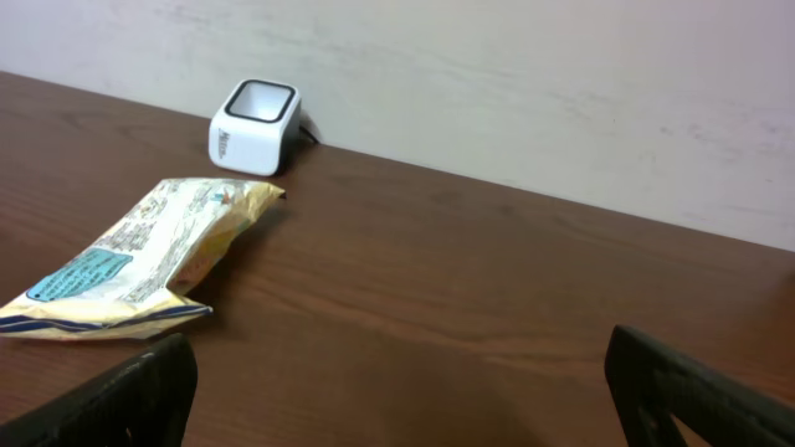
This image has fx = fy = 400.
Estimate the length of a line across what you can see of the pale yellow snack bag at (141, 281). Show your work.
Real size ≈ 19.6 cm
Edge pixels: (69, 339), (266, 182)
Size in pixels = sqrt((266 - 69)^2 + (339 - 182)^2) = 252 px
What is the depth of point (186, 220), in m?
0.310
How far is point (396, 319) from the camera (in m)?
0.339
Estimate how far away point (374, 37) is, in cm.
54.5
